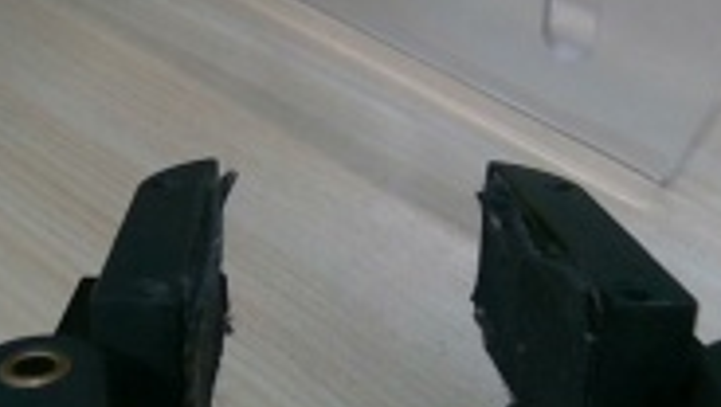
The spot at column 96, row 72 sits 206 mm from the camera.
The spot at column 178, row 41 has a depth from the camera of 209 mm.
The vector from the spot at column 323, row 287 to the spot at column 96, row 72 has a length of 82 mm.
The straight-line distance between the spot at column 370, row 154 and the spot at column 495, row 283 is 96 mm.
Ranking the spot at column 370, row 154 and the spot at column 495, row 283 by depth, the farther comes out as the spot at column 370, row 154.
From the viewpoint of this photo, the spot at column 374, row 209 is 186 mm away.
